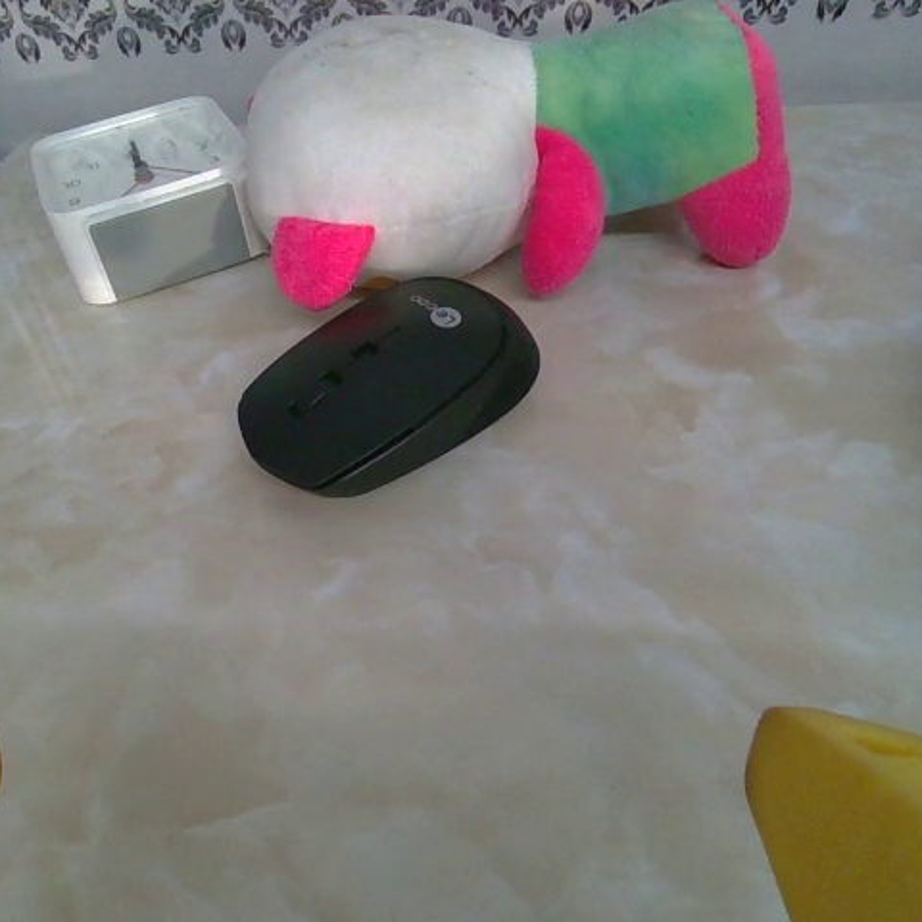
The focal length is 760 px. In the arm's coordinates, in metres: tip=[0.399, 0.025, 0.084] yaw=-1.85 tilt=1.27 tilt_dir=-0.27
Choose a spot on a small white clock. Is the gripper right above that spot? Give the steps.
Small white clock: at (139, 196)
Where the gripper would land: (386, 919)
Gap right in the picture ≈ -0.087 m
Gap up in the picture ≈ 0.229 m
Picture right, in the arm's axes = (cos(yaw), sin(yaw)) = (cos(-1.85), sin(-1.85)) = (-0.276, -0.961)
Picture up, in the arm's axes = (-sin(yaw), cos(yaw)) = (0.961, -0.276)
Move = gap right · picture right + gap up · picture up = -0.087 · (-0.276, -0.961) + 0.229 · (0.961, -0.276) = (0.244, 0.020) m
Target = tip + move = (0.399, 0.025) + (0.244, 0.020) = (0.643, 0.045) m
Distance to move = √(0.244² + 0.020²) = 0.245 m
Lined up (within 0.02 m)? 0.245 ≥ 0.02, so no
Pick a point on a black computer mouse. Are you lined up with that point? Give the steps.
Black computer mouse: at (390, 385)
Where the gripper would land: (386, 919)
Gap right in the picture ≈ 0.004 m
Gap up in the picture ≈ 0.128 m
Picture right, in the arm's axes = (cos(yaw), sin(yaw)) = (cos(-1.85), sin(-1.85)) = (-0.276, -0.961)
Picture up, in the arm's axes = (-sin(yaw), cos(yaw)) = (0.961, -0.276)
Move = gap right · picture right + gap up · picture up = 0.004 · (-0.276, -0.961) + 0.128 · (0.961, -0.276) = (0.122, -0.039) m
Target = tip + move = (0.399, 0.025) + (0.122, -0.039) = (0.521, -0.014) m
Distance to move = √(0.122² + (-0.039)²) = 0.128 m
Lined up (within 0.02 m)? 0.128 ≥ 0.02, so no
